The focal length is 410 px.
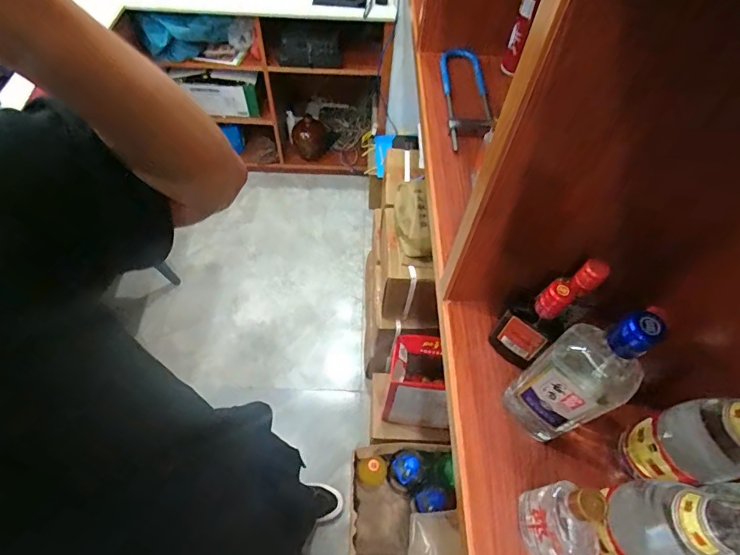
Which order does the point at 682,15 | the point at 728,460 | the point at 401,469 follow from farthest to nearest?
1. the point at 401,469
2. the point at 728,460
3. the point at 682,15

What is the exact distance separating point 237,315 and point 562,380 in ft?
5.182

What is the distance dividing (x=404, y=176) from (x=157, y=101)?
0.979 metres

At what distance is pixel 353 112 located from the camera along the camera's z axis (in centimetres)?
238.7

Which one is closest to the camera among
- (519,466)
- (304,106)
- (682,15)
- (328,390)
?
(682,15)

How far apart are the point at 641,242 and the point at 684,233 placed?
0.137 feet

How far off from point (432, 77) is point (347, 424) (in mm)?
1214

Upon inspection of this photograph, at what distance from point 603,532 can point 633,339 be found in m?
0.206

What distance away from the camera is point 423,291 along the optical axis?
3.452 feet

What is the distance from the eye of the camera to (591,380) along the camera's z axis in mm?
371

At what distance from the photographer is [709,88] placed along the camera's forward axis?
0.943 ft

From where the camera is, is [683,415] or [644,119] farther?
[683,415]

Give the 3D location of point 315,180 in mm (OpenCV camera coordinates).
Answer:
(-284, -498, 2127)

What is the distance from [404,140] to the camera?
1561 millimetres

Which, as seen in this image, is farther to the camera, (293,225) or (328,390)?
(293,225)

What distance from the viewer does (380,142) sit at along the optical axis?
1899mm

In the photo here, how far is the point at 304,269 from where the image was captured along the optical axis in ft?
6.117

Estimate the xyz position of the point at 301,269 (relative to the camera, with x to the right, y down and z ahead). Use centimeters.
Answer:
(-31.0, -3.7, 186.8)

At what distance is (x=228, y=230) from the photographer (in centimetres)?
191.9

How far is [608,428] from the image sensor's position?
504mm

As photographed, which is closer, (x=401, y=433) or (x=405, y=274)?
(x=405, y=274)

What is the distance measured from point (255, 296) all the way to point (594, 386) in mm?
1594

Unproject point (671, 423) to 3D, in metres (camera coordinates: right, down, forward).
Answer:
(0.306, 0.148, 0.419)
